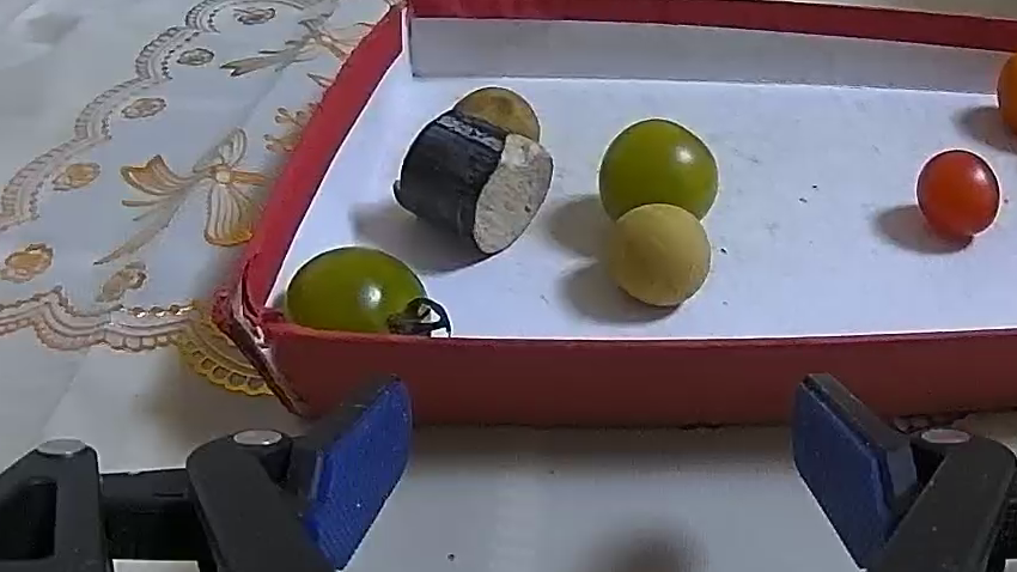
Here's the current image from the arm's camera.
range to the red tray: 33.9 cm
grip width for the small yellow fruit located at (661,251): 2.7 cm
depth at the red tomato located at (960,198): 25.8 cm
